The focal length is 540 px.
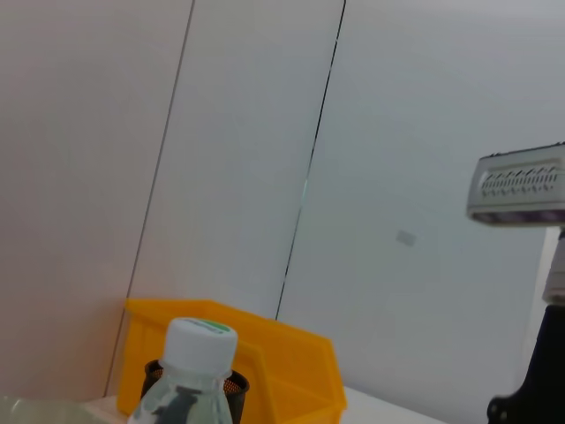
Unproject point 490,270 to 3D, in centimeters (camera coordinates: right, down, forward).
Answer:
(33.3, 8.8, 84.5)

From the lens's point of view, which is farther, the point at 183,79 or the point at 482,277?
the point at 482,277

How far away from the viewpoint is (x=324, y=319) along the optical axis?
93.4 centimetres

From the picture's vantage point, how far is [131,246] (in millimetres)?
594

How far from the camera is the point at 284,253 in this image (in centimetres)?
95.8

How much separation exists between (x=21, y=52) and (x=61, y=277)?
0.674 ft

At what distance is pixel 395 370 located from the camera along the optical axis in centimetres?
88.0

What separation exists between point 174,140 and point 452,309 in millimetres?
518

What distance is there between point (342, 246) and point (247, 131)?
0.290 metres

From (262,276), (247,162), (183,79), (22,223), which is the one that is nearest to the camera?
(22,223)

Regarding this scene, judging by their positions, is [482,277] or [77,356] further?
[482,277]

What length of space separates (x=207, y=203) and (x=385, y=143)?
37.0 centimetres

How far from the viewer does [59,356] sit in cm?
52.9

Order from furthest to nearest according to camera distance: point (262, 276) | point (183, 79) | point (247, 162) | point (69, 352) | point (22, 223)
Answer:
1. point (262, 276)
2. point (247, 162)
3. point (183, 79)
4. point (69, 352)
5. point (22, 223)

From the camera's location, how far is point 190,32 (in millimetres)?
617

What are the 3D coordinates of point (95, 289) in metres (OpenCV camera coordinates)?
(-0.186, 0.077, 0.556)

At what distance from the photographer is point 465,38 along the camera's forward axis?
0.896 m

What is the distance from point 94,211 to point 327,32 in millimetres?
584

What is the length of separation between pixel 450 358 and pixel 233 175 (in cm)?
44.6

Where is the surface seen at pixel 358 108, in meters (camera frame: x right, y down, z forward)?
(0.146, -0.188, 0.955)

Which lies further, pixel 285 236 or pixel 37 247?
pixel 285 236

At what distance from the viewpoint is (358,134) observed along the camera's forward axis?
0.950 m

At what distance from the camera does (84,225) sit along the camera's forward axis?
0.526m
